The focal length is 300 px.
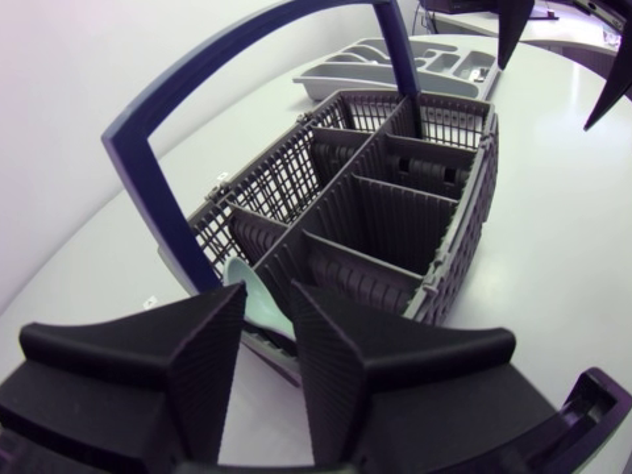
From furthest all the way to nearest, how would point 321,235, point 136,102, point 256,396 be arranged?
1. point 256,396
2. point 321,235
3. point 136,102

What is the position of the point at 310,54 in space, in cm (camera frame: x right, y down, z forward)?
(0.0, -60.0, 85.9)

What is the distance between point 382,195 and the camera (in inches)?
6.89

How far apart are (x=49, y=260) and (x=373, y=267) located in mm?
662

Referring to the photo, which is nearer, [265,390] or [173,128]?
[265,390]

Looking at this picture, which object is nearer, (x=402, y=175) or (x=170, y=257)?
(x=170, y=257)

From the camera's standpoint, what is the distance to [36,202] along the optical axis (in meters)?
0.407

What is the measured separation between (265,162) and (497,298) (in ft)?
0.705

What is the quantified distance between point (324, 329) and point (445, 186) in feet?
0.533

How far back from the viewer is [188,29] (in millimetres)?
538

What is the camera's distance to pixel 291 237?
0.154 m

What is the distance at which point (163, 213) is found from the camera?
0.085 m

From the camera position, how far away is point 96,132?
47.2 centimetres

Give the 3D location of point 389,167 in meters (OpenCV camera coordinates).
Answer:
(0.055, -0.050, 0.211)

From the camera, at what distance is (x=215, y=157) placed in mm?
506

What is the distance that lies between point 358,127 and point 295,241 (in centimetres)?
16.8

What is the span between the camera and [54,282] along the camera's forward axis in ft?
1.261
